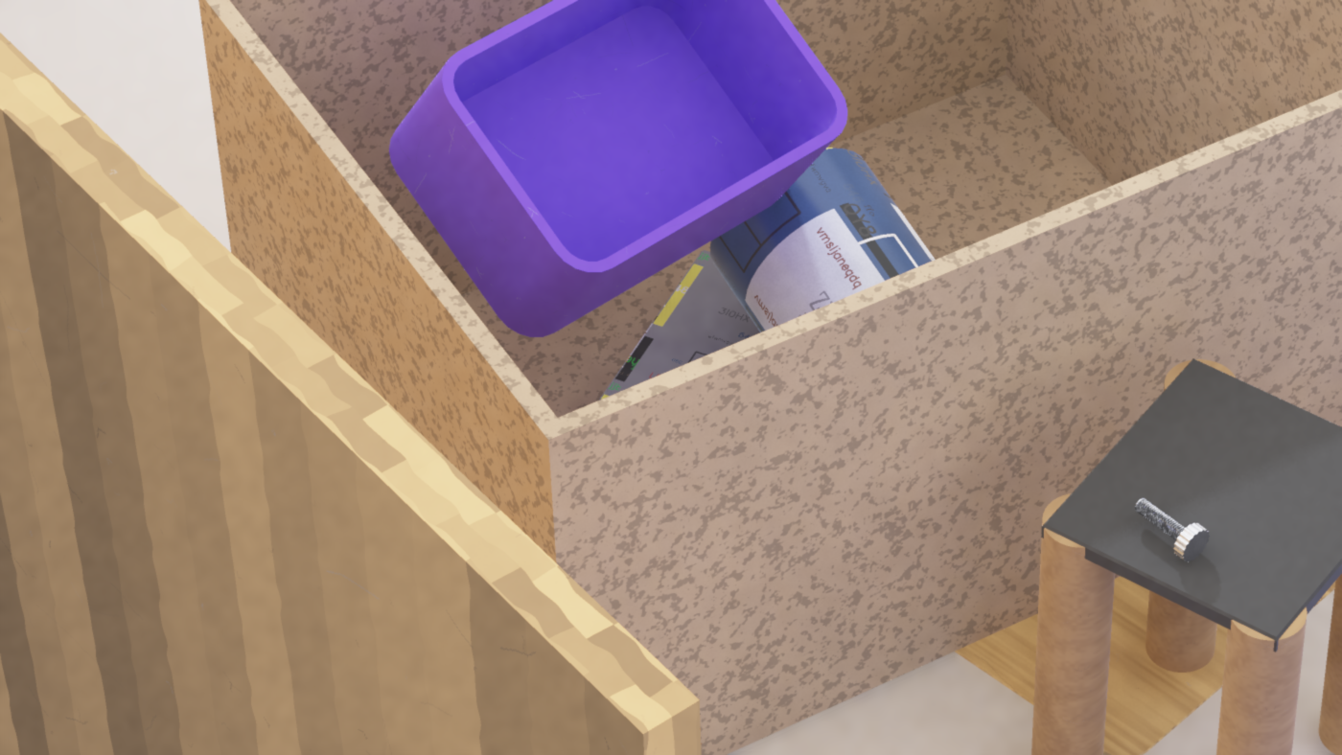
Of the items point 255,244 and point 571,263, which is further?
point 255,244

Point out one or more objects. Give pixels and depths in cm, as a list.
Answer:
- bin (611,144): 187.6 cm

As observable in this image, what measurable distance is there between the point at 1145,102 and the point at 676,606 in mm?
388

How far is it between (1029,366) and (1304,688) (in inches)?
7.61

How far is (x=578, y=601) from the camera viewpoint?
1.31m

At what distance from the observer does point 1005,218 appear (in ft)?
6.74

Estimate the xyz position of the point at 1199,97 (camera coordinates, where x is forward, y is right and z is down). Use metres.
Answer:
(1.960, 0.229, -0.121)

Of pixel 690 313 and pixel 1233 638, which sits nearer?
pixel 1233 638

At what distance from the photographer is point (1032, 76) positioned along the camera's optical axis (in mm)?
2099

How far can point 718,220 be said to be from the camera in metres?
1.84

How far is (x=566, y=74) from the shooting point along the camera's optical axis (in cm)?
188.1

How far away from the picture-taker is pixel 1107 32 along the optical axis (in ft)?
6.61

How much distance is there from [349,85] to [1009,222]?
1.069ft

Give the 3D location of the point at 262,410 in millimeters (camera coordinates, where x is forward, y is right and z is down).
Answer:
(1398, -126, 10)

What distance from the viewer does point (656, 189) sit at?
1.88m

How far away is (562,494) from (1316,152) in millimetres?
340

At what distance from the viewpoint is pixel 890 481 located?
177.9cm
